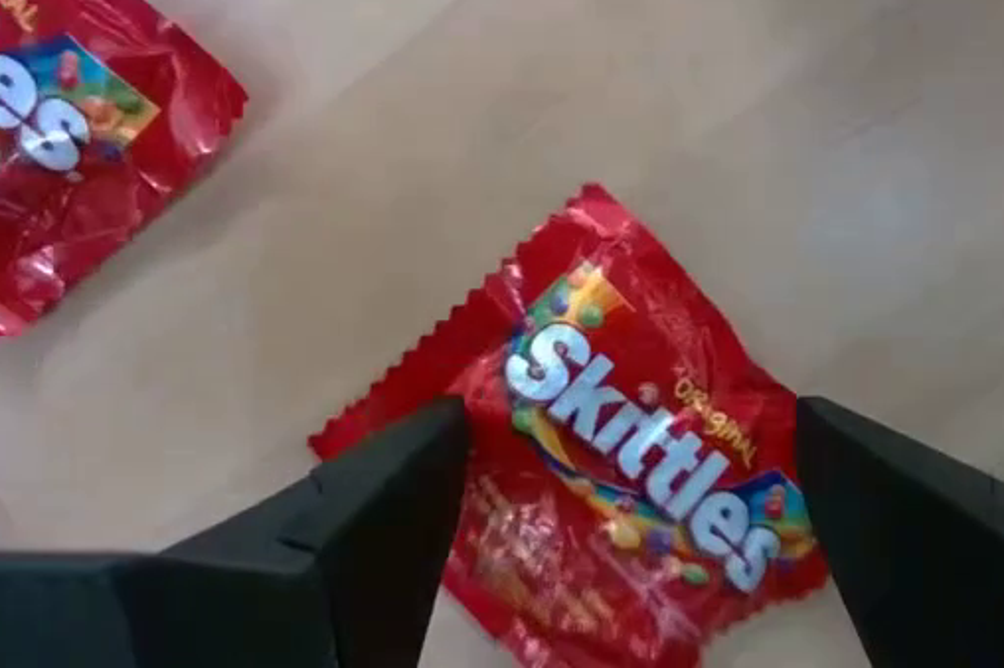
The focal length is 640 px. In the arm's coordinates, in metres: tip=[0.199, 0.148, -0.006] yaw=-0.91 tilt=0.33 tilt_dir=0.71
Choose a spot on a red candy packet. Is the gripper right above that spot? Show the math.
Red candy packet: at (635, 536)
Spot straight below the gripper: (638, 429)
Offset right in the image ≈ -0.001 m
Offset up in the image ≈ -0.017 m
Image right, in the arm's axes = (cos(yaw), sin(yaw)) = (cos(-0.91), sin(-0.91)) = (0.614, -0.790)
Image up, in the arm's axes = (-sin(yaw), cos(yaw)) = (0.790, 0.614)
Move = offset right * image right + offset up * image up = -0.001 * (0.614, -0.790) + (-0.017) * (0.790, 0.614) = (-0.014, -0.010) m
Goal = tip + move = (0.199, 0.148) + (-0.014, -0.010) = (0.185, 0.138) m
Length of the move = sqrt((-0.014)^2 + (-0.010)^2) = 0.017 m
Lined up (within 0.02 m)? 0.017 < 0.02, so yes
